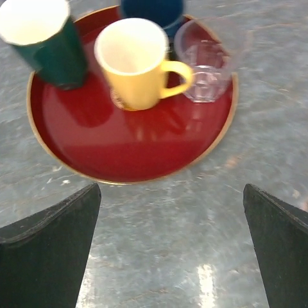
the red tray @ (140, 151) L/R of the jaws = left
the red tray @ (140, 151) forward separation from the gripper tips along the gripper's pointing direction (metres) = 0.15
